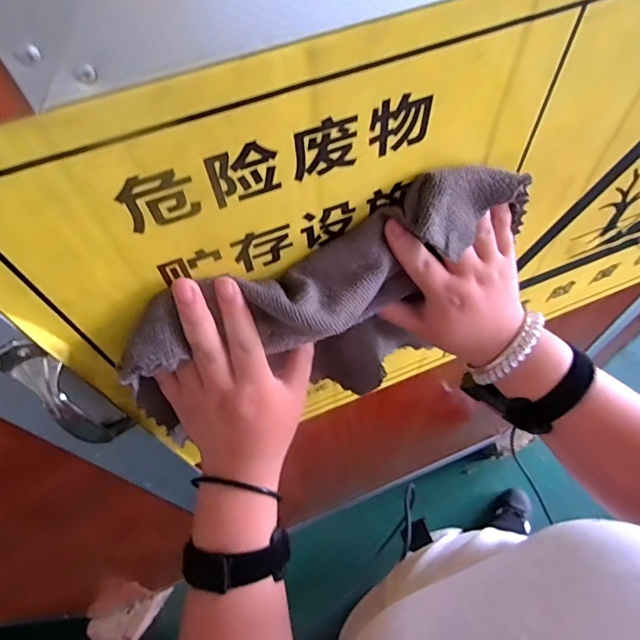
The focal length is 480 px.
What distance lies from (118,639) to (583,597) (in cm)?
133.6

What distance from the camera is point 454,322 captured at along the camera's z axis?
330mm

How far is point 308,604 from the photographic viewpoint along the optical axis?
103.3cm

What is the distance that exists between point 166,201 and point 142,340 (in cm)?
8.4

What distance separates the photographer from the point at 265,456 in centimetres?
32.8

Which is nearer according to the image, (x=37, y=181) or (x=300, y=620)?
(x=37, y=181)

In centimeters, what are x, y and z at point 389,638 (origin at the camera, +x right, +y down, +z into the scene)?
(3.8, 17.4, 26.1)

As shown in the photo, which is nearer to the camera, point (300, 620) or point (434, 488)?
point (300, 620)

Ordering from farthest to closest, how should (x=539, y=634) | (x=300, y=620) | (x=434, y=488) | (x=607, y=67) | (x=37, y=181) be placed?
1. (x=434, y=488)
2. (x=300, y=620)
3. (x=607, y=67)
4. (x=539, y=634)
5. (x=37, y=181)

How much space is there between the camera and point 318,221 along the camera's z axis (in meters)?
0.262

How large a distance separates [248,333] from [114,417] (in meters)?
0.151

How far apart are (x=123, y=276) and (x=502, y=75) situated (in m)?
0.205

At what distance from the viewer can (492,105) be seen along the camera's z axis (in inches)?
9.52

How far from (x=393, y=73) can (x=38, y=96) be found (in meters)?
0.133

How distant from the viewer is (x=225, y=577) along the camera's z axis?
0.989 feet

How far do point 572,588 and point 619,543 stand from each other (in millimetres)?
42

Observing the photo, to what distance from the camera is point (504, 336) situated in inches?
13.59

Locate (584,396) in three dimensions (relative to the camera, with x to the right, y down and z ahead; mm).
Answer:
(197, 56, 353)

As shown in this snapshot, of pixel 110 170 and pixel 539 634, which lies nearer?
pixel 110 170

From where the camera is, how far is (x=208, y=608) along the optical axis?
12.52 inches

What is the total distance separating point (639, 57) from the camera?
26.0cm

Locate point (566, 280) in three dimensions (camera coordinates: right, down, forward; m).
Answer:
(0.254, -0.041, 0.493)

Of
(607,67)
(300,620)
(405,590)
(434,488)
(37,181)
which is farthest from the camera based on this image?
(434,488)
